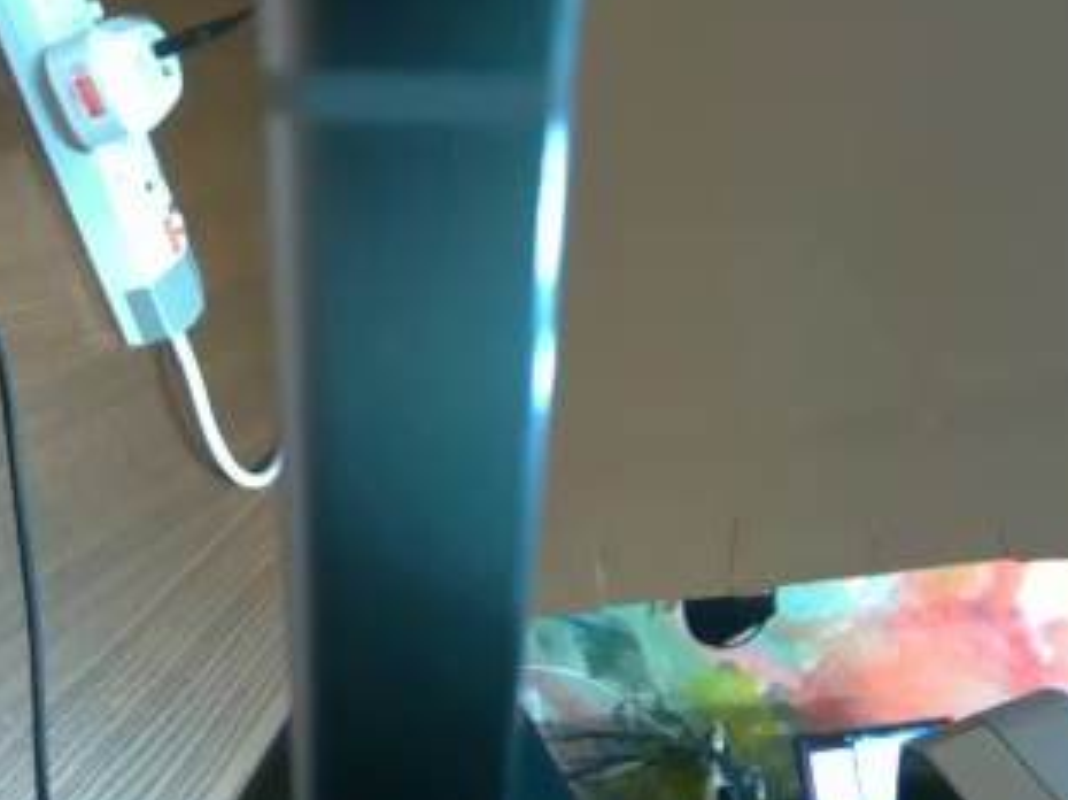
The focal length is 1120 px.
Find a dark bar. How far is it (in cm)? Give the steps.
Position in the image: (422, 263)
Opposite edges: (285, 358), (553, 369)
Size in pixels = sqrt((553 - 285)^2 + (369 - 358)^2) = 268 px
Actual size ≈ 1.2 cm
Distance = focal length * actual size / size in pixels = 1120 * 1.2 / 268 = 5.0 cm
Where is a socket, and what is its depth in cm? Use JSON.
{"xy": [132, 191], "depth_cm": 52.7}
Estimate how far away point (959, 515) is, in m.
0.902
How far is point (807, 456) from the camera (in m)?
0.908
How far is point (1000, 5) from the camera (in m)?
0.792
